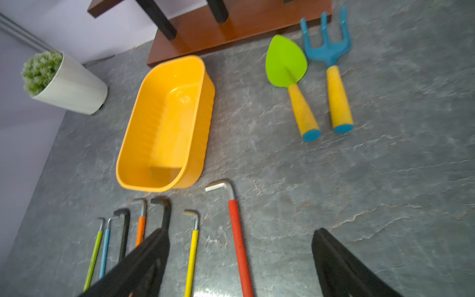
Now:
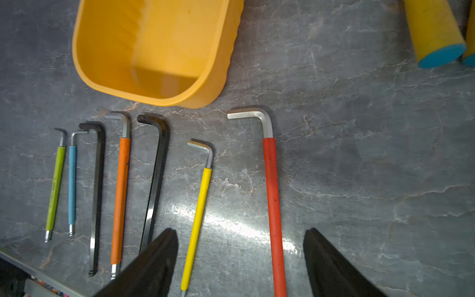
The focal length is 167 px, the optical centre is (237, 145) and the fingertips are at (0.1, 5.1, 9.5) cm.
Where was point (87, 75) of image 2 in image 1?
[121, 179]
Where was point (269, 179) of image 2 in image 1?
[234, 230]
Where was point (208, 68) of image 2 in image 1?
[186, 160]
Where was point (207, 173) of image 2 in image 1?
[195, 233]
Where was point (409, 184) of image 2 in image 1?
[330, 218]
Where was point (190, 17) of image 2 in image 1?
[183, 133]
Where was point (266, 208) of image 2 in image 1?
[236, 255]
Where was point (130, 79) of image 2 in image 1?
[147, 176]
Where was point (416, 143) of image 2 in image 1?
[326, 187]
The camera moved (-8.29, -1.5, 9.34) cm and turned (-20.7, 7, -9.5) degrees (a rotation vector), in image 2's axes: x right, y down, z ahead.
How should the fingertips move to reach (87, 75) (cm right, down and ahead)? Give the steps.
In image 1: (121, 179)
Lens distortion: small, but non-square pixels can throw off triangulation
Depth by eye ~ 17.1 cm
Right of the camera ~ -15.4 cm
Down from the camera ~ -6.7 cm
From the fingertips = (right, down, depth) - fingertips = (-15.4, -6.7, 17.1) - (0.1, 5.1, 9.5) = (-15.5, -11.8, 7.6) cm
Between the fingers? no
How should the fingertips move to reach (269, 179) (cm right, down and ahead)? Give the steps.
In image 1: (234, 230)
Lens distortion: small
Without the rotation = (234, 230) rotated by (20.7, -7, 9.5) degrees = (207, 161)
Disparity in x = 207 - 269 = -62 px
Pixels from centre = 207 - 237 = -30 px
Depth = (focal length * move right - pixels from centre * move ahead) / disparity = (167 * (-8.29) - (-30) * 9.34) / (-62) = (-1384.43 - (-280.2)) / (-62) = -1104.23 / (-62) = 17.8 cm
Right of the camera ~ 3.4 cm
Down from the camera ~ 3.3 cm
From the fingertips = (right, down, depth) - fingertips = (3.4, 3.3, 17.8) - (0.1, 5.1, 9.5) = (3.3, -1.8, 8.3) cm
Between the fingers? no
